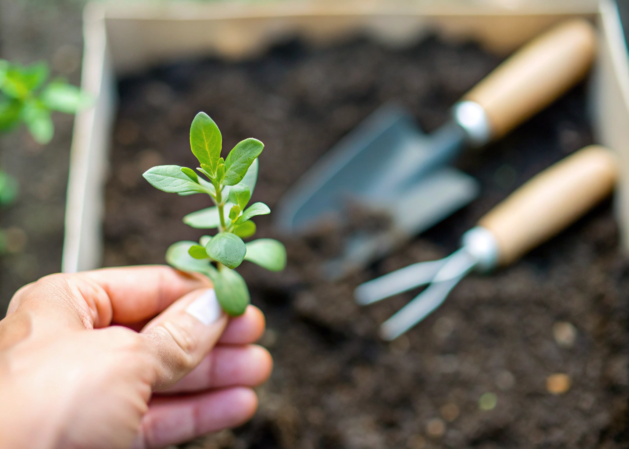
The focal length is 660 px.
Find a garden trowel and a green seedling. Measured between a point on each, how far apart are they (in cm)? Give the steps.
Garden trowel: at (422, 158), depth ≈ 45.9 cm
Green seedling: at (223, 214), depth ≈ 29.2 cm
Difference across the image ≈ 12.3 cm
Depth difference = 45.9 - 29.2 = 16.7 cm
Straight-line distance = √(difference across the image² + depth difference²) = √(12.3² + 16.7²) = 20.7 cm
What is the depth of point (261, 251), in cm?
31.6
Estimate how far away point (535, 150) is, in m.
0.467
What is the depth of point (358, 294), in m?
0.419
